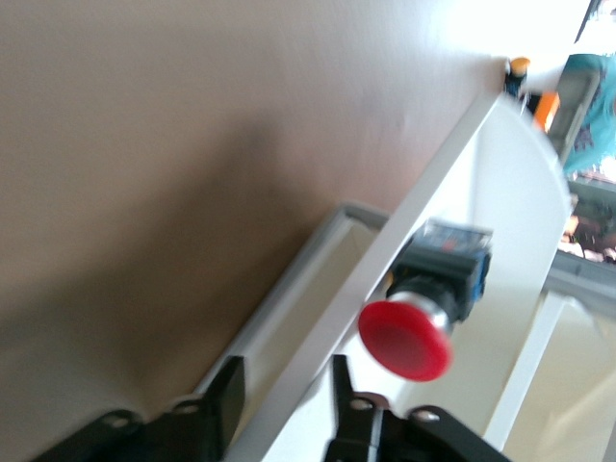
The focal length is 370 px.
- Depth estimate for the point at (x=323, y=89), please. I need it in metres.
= 0.314
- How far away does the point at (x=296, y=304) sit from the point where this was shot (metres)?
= 0.364
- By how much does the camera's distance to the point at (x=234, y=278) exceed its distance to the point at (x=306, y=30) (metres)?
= 0.041
